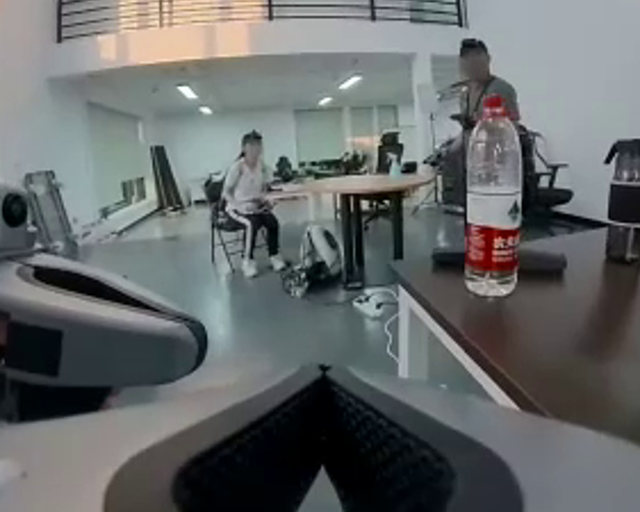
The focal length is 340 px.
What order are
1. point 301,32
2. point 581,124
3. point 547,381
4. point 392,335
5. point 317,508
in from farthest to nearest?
point 301,32
point 581,124
point 392,335
point 317,508
point 547,381

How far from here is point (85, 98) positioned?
478.9 centimetres

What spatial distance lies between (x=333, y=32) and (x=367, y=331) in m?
4.267

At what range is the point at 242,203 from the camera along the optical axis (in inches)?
117.26

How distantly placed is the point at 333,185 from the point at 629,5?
361.4 centimetres

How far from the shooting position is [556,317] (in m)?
0.468

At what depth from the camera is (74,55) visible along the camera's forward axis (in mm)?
3625

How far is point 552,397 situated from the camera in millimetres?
326

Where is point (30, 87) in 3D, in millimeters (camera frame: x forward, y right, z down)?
(3331, -3725, -1995)

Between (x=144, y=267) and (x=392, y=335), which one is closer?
(x=392, y=335)

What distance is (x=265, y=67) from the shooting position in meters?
4.846

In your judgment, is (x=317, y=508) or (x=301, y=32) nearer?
(x=317, y=508)

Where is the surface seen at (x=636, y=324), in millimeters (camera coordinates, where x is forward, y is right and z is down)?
(405, 460, 118)

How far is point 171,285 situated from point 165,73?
357.9 centimetres

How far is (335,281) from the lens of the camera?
277.5 cm

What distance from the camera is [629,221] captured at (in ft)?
1.861

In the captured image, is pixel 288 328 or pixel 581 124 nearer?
pixel 288 328

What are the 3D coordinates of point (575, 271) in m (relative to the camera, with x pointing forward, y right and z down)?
(0.605, 0.508, 0.047)

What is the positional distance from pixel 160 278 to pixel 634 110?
4991 millimetres

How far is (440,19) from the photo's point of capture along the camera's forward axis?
15.425 feet

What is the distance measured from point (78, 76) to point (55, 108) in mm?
588

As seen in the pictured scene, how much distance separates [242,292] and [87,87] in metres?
4.932

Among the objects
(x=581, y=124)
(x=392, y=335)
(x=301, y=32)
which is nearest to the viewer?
(x=392, y=335)
